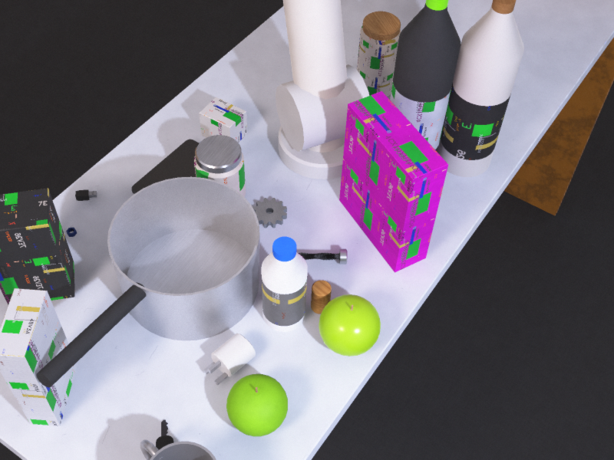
Operator: Camera-wise, pixel (x=386, y=8) or the gear near (x=272, y=208), which is closer?
Robot: the gear near (x=272, y=208)
Operator: Which is the far one, the cylinder near (x=320, y=295) or pixel (x=39, y=302)?
Robot: the cylinder near (x=320, y=295)
Operator: Order the plug near (x=231, y=356) and pixel (x=550, y=188) by distance to the camera: which is closest?
Robot: the plug near (x=231, y=356)
Operator: How far does the camera sit from pixel (x=84, y=374)?
Robot: 105.0cm
